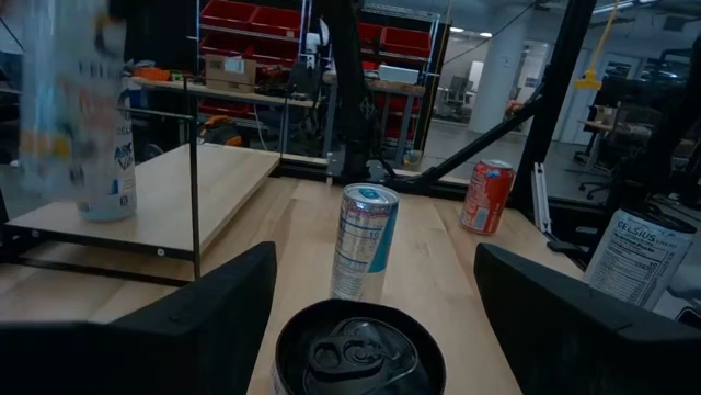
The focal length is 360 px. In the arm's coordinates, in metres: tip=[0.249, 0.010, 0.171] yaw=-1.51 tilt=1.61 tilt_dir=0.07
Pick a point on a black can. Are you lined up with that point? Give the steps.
Black can: at (354, 349)
Spot straight below the gripper: (370, 342)
Gap right in the image ≈ -0.005 m
Gap up in the image ≈ -0.003 m
Image right, in the arm's axes = (cos(yaw), sin(yaw)) = (cos(-1.51), sin(-1.51)) = (0.061, -0.998)
Image up, in the arm's axes = (-sin(yaw), cos(yaw)) = (0.998, 0.061)
Move = gap right × image right + gap up × image up = -0.005 × (0.061, -0.998) + (-0.003) × (0.998, 0.061) = (-0.003, 0.005) m
Target = tip + move = (0.249, 0.010) + (-0.003, 0.005) = (0.246, 0.015) m
Length of the move = √((-0.003)² + 0.005²) = 0.006 m
Lined up (within 0.02 m)? 0.006 < 0.02, so yes
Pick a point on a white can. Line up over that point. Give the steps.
White can: at (646, 240)
Spot straight below the gripper: (370, 342)
Gap right in the image ≈ 0.240 m
Gap up in the image ≈ 0.169 m
Image right, in the arm's axes = (cos(yaw), sin(yaw)) = (cos(-1.51), sin(-1.51)) = (0.061, -0.998)
Image up, in the arm's axes = (-sin(yaw), cos(yaw)) = (0.998, 0.061)
Move = gap right × image right + gap up × image up = 0.240 × (0.061, -0.998) + 0.169 × (0.998, 0.061) = (0.183, -0.229) m
Target = tip + move = (0.249, 0.010) + (0.183, -0.229) = (0.432, -0.219) m
Length of the move = √(0.183² + (-0.229)²) = 0.293 m
Lined up before the move (within 0.02 m)? 0.293 ≥ 0.02, so no
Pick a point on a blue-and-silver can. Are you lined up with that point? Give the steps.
Blue-and-silver can: at (370, 201)
Spot straight below the gripper: (370, 342)
Gap right in the image ≈ 0.010 m
Gap up in the image ≈ 0.193 m
Image right, in the arm's axes = (cos(yaw), sin(yaw)) = (cos(-1.51), sin(-1.51)) = (0.061, -0.998)
Image up, in the arm's axes = (-sin(yaw), cos(yaw)) = (0.998, 0.061)
Move = gap right × image right + gap up × image up = 0.010 × (0.061, -0.998) + 0.193 × (0.998, 0.061) = (0.193, 0.002) m
Target = tip + move = (0.249, 0.010) + (0.193, 0.002) = (0.442, 0.012) m
Length of the move = √(0.193² + 0.002²) = 0.193 m
Lined up (within 0.02 m)? 0.193 ≥ 0.02, so no
